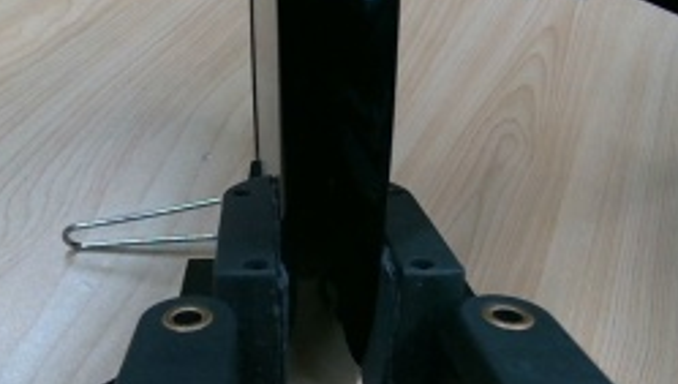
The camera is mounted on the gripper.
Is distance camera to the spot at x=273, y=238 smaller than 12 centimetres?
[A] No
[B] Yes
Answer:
B
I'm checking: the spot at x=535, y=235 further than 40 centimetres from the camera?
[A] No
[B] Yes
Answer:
A
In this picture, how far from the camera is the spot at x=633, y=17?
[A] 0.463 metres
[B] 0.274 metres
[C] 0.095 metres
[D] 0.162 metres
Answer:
A
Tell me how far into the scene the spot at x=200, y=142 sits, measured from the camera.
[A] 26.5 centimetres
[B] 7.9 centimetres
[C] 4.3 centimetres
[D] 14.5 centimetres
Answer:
A
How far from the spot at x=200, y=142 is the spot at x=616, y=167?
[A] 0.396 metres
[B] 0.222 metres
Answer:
B
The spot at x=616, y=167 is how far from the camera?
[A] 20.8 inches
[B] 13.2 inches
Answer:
B
